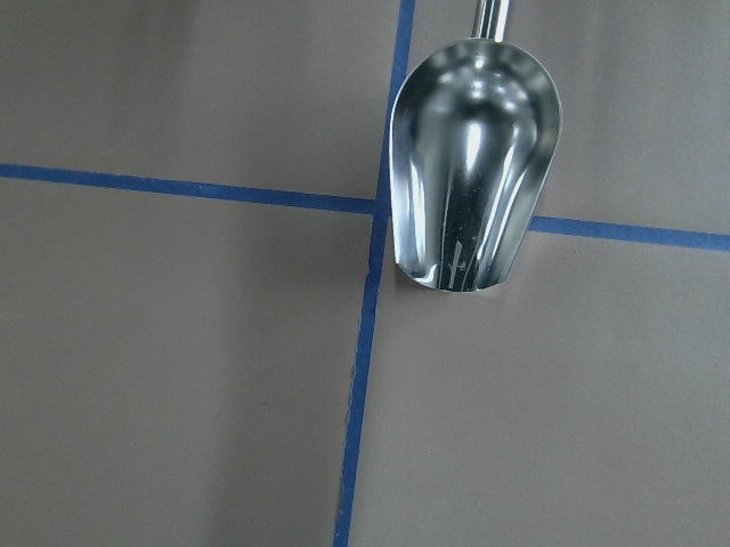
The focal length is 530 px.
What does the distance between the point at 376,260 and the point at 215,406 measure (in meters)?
0.148

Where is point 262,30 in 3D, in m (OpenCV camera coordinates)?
(-0.072, -0.168, 0.366)

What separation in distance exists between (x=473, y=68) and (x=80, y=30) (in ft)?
0.940

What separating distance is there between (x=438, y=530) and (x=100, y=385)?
24.9cm

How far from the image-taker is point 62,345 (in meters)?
0.373

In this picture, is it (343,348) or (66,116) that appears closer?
(343,348)

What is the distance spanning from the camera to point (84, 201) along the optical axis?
37.5 cm

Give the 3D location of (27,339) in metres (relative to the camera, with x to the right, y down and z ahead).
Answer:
(-0.242, 0.048, 0.376)

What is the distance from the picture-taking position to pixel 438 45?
1.155 feet

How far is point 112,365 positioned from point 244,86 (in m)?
0.215

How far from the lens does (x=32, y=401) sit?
373 millimetres

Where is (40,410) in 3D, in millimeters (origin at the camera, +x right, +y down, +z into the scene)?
(-231, 99, 372)

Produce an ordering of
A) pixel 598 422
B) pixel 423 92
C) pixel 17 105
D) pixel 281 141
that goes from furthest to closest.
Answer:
1. pixel 17 105
2. pixel 281 141
3. pixel 598 422
4. pixel 423 92

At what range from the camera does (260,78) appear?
14.36 inches

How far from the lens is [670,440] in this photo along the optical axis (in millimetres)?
325

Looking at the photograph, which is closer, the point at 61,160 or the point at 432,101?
the point at 432,101

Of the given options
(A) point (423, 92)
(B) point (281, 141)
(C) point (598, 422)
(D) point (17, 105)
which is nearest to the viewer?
(A) point (423, 92)

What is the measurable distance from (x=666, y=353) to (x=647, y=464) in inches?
2.74

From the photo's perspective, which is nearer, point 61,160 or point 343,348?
point 343,348

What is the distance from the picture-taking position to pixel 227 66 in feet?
1.207

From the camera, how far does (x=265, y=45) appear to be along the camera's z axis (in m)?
0.366

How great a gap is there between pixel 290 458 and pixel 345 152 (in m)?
0.209

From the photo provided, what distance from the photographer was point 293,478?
35.0 cm
